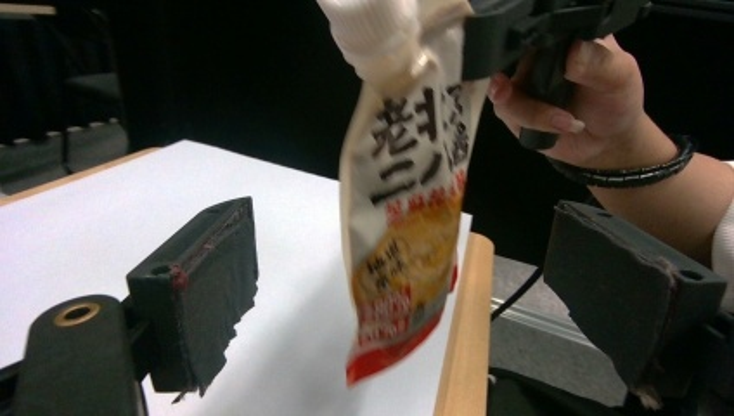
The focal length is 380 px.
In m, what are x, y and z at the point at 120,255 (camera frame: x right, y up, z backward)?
(-0.244, -0.047, -0.370)

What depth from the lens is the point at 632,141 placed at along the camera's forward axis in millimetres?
257

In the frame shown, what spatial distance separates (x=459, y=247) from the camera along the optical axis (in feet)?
1.561

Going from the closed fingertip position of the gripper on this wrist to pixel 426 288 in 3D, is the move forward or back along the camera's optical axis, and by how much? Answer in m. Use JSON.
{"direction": "forward", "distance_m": 0.038}

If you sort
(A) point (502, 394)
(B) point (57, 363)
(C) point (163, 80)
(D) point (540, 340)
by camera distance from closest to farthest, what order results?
(B) point (57, 363), (A) point (502, 394), (D) point (540, 340), (C) point (163, 80)

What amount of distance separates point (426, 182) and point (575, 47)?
0.389ft

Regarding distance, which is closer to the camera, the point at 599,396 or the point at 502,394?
the point at 502,394

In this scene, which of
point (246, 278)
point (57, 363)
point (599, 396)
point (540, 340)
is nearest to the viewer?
point (57, 363)

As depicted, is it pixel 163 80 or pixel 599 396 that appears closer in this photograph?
pixel 599 396

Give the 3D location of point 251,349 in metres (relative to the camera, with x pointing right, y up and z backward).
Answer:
(-0.090, -0.112, -0.297)

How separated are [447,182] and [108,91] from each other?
1.762m

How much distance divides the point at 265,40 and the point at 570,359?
4.535 feet

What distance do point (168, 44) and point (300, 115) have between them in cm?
55.7

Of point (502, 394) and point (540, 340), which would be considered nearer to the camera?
point (502, 394)

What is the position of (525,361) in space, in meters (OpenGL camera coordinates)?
(0.481, -0.462, -1.124)

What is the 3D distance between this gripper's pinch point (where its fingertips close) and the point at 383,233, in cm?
1.6

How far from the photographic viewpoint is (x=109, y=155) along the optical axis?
6.370 feet

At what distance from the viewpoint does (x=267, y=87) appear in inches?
49.36

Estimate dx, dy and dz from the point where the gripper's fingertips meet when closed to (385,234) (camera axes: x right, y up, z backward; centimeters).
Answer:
(-0.4, -0.2, -1.5)

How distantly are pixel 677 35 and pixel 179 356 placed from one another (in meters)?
1.211

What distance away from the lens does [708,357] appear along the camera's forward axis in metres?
0.063

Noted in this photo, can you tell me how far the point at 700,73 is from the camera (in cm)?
89.4

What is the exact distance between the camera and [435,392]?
0.936 ft

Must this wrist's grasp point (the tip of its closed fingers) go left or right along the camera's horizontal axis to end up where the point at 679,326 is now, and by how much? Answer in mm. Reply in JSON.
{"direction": "right", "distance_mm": 43}

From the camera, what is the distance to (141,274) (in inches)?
2.72

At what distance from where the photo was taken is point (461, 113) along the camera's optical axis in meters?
0.138

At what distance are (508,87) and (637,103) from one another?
0.261ft
